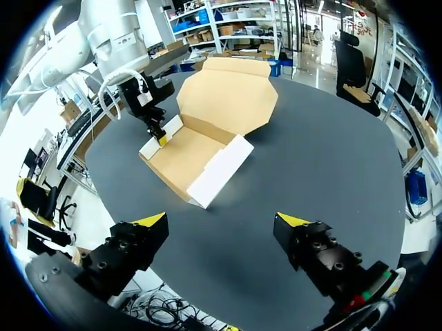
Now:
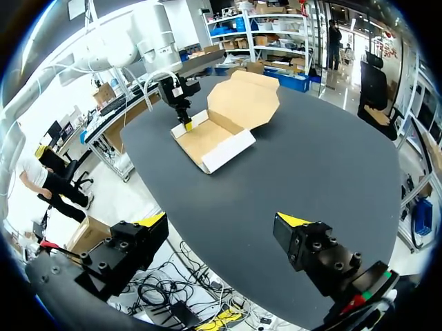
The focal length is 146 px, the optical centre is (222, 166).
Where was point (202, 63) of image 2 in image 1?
[166, 61]
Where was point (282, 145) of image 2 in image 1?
[274, 151]
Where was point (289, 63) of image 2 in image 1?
[257, 50]
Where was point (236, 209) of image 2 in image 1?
[230, 251]
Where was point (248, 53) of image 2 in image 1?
[213, 45]
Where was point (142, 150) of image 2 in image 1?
[106, 178]
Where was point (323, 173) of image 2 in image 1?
[329, 181]
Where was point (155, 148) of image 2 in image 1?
[119, 175]
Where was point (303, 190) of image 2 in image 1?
[310, 210]
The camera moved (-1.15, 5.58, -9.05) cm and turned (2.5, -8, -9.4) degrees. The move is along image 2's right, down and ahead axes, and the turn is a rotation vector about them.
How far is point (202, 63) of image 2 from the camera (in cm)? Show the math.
In image 1: (166, 61)
Lens distortion: too large to triangulate
Depth by eye ≈ 183.6 cm
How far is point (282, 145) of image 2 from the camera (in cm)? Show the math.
In image 1: (274, 151)
Lens distortion: small
Without the rotation = (274, 151) rotated by (-2.5, 8, 9.4) degrees = (299, 168)
Parallax in y = 168 − 145 = 23 px
Pixels from centre = 168 − 166 = 2 px
Depth = (focal length × move down − pixels from centre × move ahead) / parallax = (146 × 5.58 − 2 × (-9.05)) / 23 = (814.68 − (-18.1)) / 23 = 832.78 / 23 = 36.2 cm
